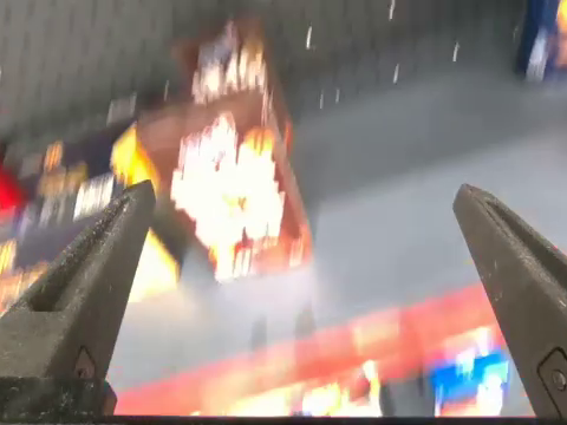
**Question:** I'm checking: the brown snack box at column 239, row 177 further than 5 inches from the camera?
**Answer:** yes

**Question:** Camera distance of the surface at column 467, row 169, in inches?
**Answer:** 14.2 inches

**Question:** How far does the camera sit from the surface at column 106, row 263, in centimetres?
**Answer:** 8.2 centimetres

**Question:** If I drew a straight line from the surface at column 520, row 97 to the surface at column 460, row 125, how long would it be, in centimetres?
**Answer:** 7.2 centimetres

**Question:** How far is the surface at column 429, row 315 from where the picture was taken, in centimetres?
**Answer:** 27.3 centimetres

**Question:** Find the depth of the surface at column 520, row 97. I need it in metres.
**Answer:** 0.411 metres

